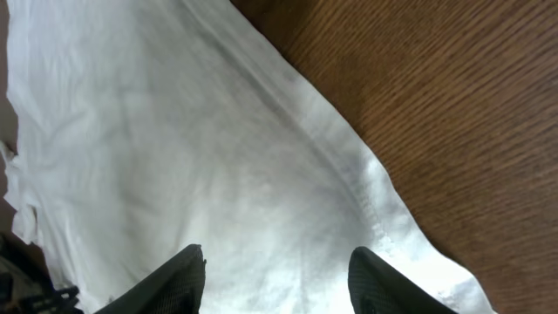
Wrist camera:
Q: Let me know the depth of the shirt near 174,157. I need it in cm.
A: 21.7
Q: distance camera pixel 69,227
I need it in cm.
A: 42.1
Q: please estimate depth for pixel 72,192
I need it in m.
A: 0.369
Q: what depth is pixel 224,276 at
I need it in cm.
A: 22.7
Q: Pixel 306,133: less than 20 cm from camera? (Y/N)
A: Y
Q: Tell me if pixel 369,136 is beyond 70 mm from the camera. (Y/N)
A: Y
